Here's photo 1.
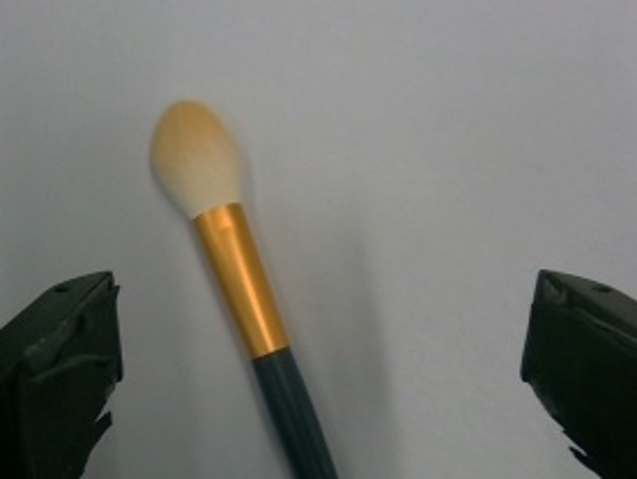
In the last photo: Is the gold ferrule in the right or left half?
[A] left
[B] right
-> A
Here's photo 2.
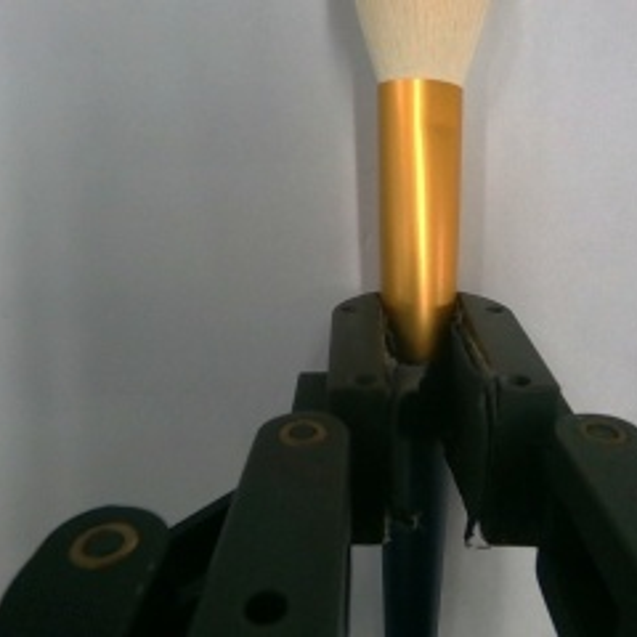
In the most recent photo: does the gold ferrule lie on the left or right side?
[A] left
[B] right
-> B
